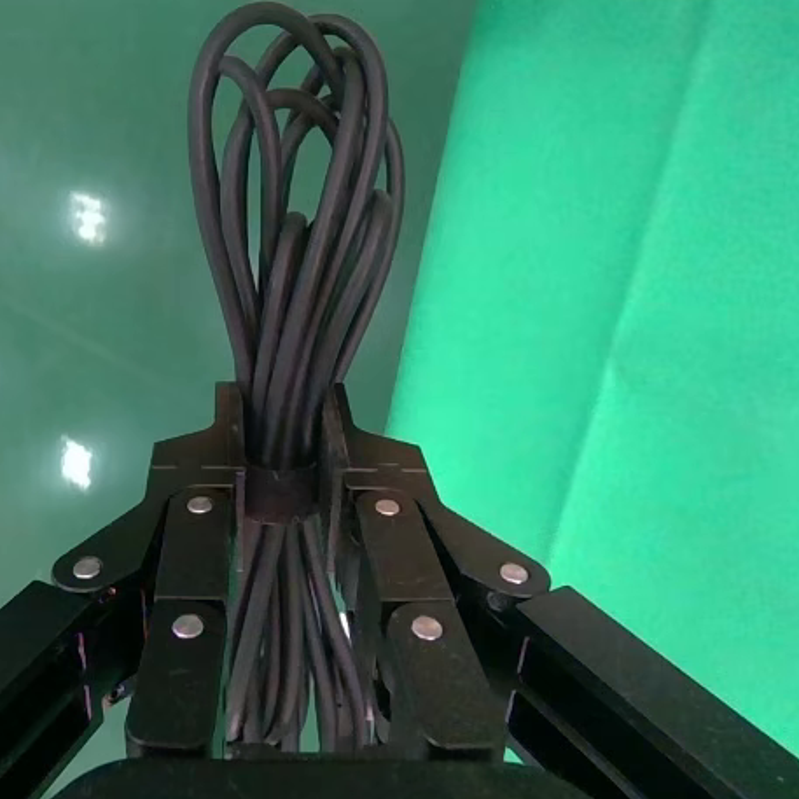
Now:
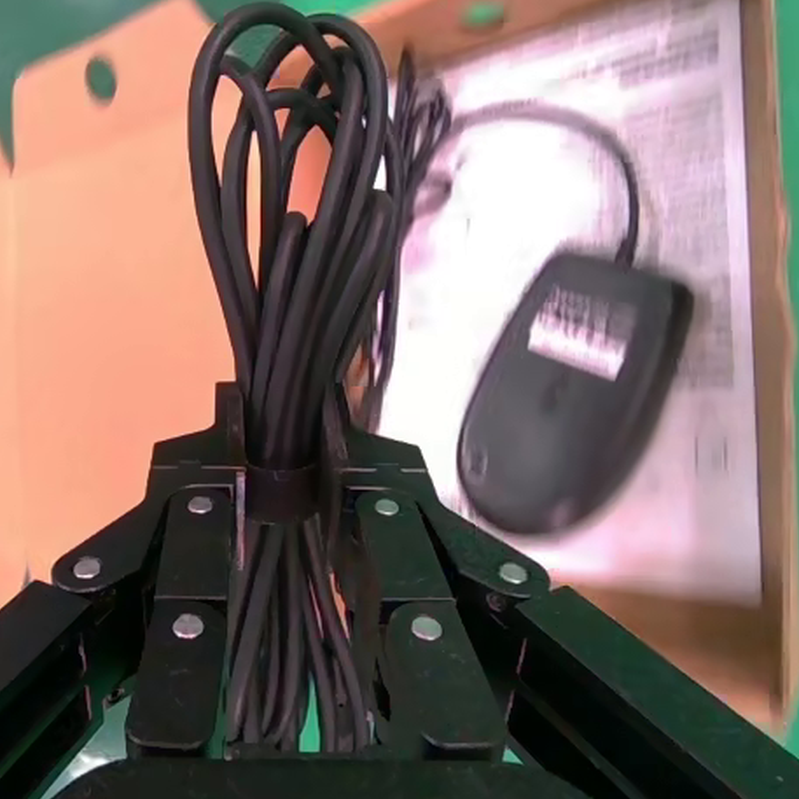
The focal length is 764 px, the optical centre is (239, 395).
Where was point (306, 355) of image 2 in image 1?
moved
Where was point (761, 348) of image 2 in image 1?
out of view
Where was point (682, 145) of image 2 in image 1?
out of view
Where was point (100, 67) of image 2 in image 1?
out of view
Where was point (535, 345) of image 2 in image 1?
out of view
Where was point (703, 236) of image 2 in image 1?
out of view
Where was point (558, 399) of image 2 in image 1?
out of view
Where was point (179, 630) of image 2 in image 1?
on the gripper
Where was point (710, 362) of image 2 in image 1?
out of view
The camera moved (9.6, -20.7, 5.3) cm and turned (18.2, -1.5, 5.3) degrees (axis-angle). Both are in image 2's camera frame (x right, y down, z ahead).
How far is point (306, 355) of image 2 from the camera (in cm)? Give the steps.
Match in image 1: it moved, so can't triangulate
Depth ≈ 15.2 cm
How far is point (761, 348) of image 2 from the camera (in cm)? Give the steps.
Match in image 1: out of view, so can't triangulate
Depth ≈ 23.6 cm
